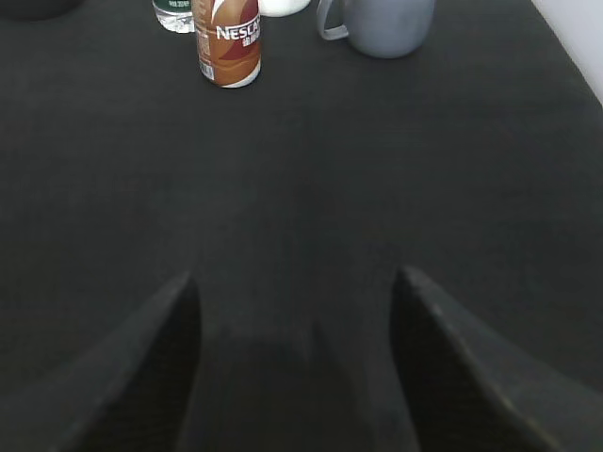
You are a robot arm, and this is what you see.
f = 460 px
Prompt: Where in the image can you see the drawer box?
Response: Not in this picture.

Prompt: Do you have the coffee in sight? (yes/no)
Response: Yes.

Prompt: Which of these two is further from the camera: the surface at column 148, row 130, the surface at column 170, row 26?
Response: The surface at column 170, row 26.

Prompt: Taking depth into account, what's the distance between the grey mug at column 382, row 23 and the surface at column 264, row 282?
Response: About 24.7 cm.

